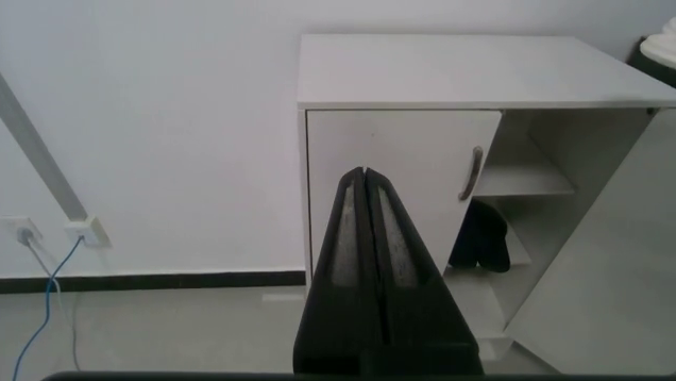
Between the point at 289,134 and the shelf near 529,175, the nearer to the camera turns out to be the shelf near 529,175.
From the lens, the point at 105,166 is about 29 inches away.
The distance between the lens and the point at 511,358 is 36 inches.
The point at 276,335 is at a depth of 37 inches.
Along the camera's viewing axis, the point at 456,27 is 24 inches out.
The camera depth at the point at 518,238 is 31 inches.
